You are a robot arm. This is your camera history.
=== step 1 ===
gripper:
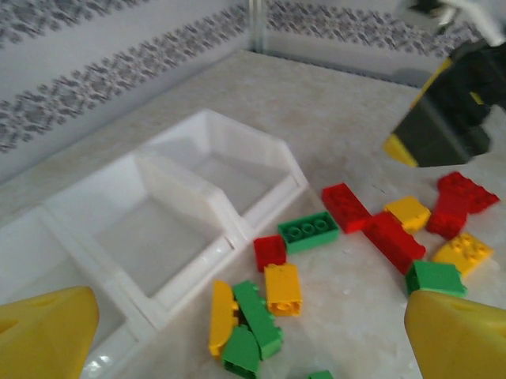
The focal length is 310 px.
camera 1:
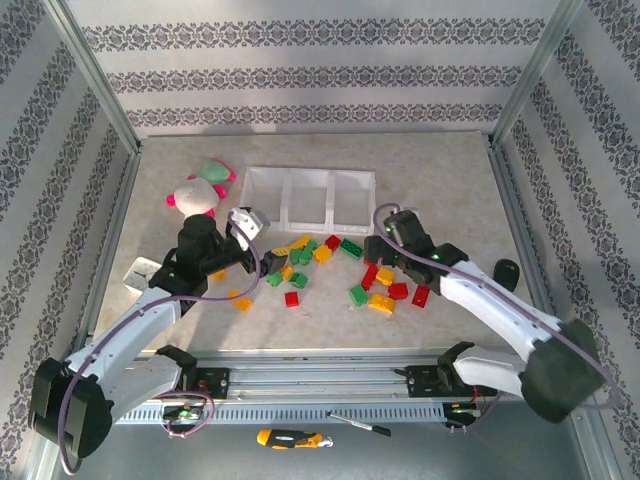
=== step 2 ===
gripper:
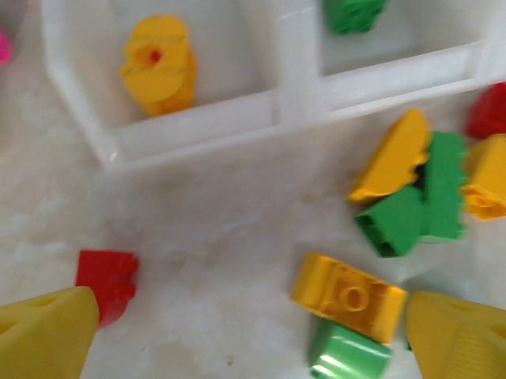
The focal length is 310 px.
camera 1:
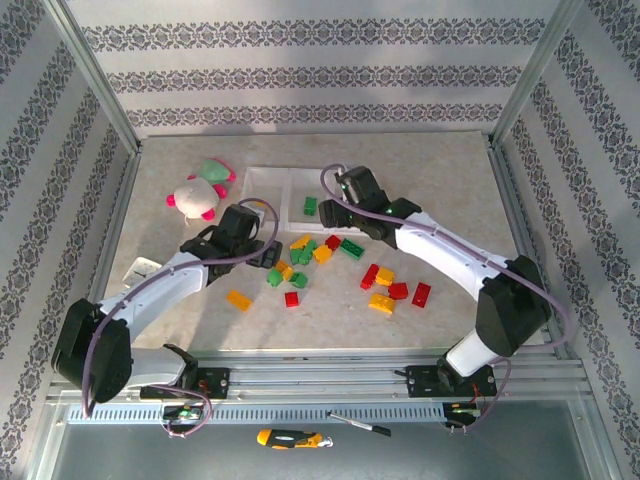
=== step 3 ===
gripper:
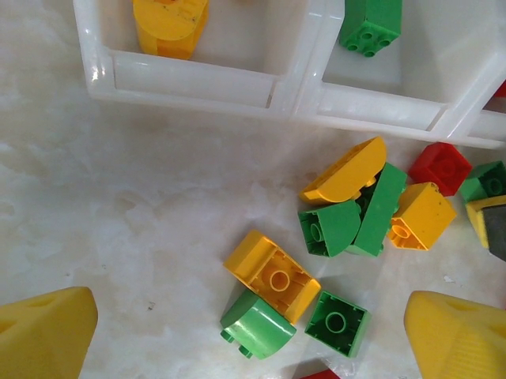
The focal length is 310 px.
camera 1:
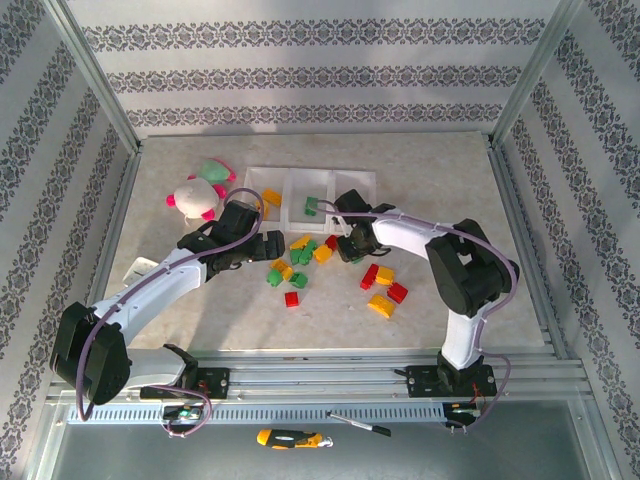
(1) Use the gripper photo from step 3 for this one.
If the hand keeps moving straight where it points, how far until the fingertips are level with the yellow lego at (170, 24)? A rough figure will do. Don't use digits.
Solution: fourteen centimetres
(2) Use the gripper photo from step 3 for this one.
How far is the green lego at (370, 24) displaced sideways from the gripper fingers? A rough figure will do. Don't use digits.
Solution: right eight centimetres
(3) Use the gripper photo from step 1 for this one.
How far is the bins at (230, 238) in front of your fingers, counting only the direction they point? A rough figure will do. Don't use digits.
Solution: twenty centimetres
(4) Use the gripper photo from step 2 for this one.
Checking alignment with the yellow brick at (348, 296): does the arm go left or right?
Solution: right
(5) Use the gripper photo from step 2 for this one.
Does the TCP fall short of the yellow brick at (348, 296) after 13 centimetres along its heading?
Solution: no
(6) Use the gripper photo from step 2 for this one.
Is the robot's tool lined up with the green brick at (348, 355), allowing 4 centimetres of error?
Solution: no
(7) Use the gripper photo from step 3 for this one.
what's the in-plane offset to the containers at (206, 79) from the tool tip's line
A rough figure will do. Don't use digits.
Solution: left three centimetres / up five centimetres
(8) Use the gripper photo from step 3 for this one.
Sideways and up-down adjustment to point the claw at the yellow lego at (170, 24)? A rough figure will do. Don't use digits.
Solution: left five centimetres / up eight centimetres
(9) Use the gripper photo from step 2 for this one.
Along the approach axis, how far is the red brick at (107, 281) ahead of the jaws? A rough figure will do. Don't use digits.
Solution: six centimetres
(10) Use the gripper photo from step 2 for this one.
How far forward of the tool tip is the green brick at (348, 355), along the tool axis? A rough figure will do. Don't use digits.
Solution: four centimetres
